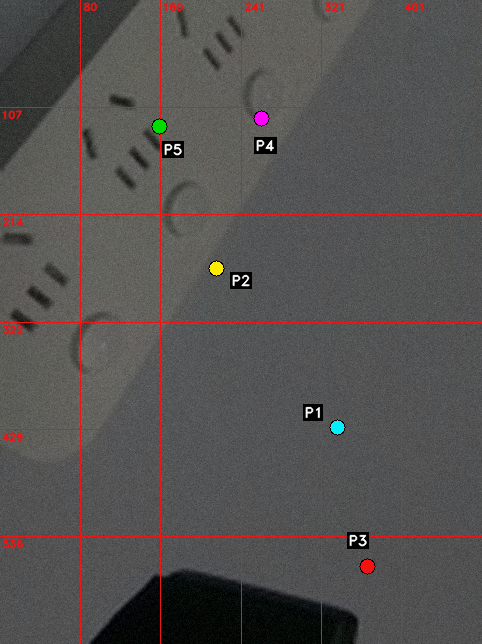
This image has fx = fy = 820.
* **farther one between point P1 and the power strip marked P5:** Point P1.
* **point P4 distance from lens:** 235 mm.
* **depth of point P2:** 286 mm.
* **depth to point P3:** 403 mm.
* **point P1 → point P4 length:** 165 mm.
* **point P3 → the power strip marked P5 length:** 262 mm.
